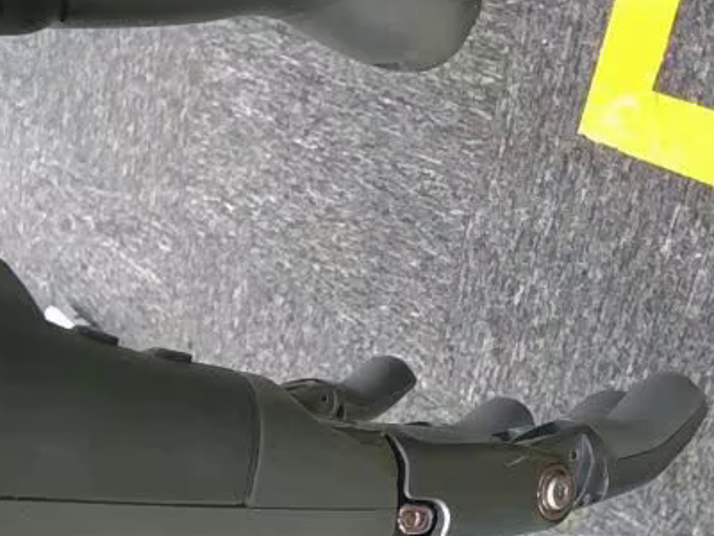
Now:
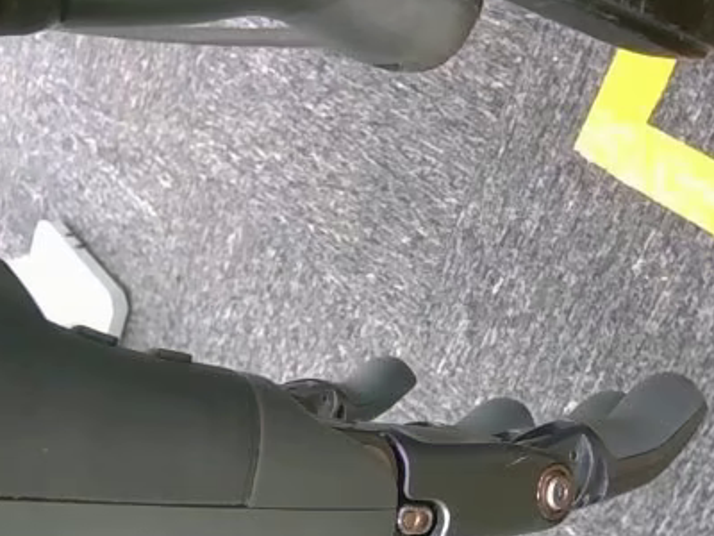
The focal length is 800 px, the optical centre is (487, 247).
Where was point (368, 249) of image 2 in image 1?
[377, 279]
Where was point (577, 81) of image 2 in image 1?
[571, 60]
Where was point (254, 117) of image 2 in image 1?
[244, 162]
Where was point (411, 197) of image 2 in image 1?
[414, 216]
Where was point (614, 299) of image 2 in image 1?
[647, 287]
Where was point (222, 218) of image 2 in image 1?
[225, 274]
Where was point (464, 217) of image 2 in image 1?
[473, 227]
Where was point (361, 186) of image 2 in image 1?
[361, 214]
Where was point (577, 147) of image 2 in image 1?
[582, 130]
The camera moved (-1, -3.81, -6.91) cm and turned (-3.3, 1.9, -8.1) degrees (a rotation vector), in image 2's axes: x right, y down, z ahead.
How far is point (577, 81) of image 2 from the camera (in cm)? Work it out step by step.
Match in image 1: (571, 60)
Lens distortion: small
Corrected for the turn = (571, 60) rotated by (3.3, -1.9, 8.1) degrees = (574, 24)
Disparity in y = 24 - 81 = -57 px
Pixels from centre = 24 - 247 = -223 px
Depth = (focal length * move down - pixels from centre * move ahead) / disparity = (800 * (-3.81) - (-223) * (-6.91)) / (-57) = (-3048 - 1540.93) / (-57) = -4588.93 / (-57) = 80.5 cm
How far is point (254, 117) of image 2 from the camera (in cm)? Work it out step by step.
Match in image 1: (244, 162)
Lens distortion: small
Corrected for the turn = (244, 162) rotated by (3.3, -1.9, 8.1) degrees = (230, 78)
Disparity in y = 78 - 117 = -39 px
Pixels from centre = 78 - 247 = -169 px
Depth = (focal length * move down - pixels from centre * move ahead) / disparity = (800 * (-3.81) - (-169) * (-6.91)) / (-39) = (-3048 - 1167.79) / (-39) = -4215.79 / (-39) = 108.1 cm
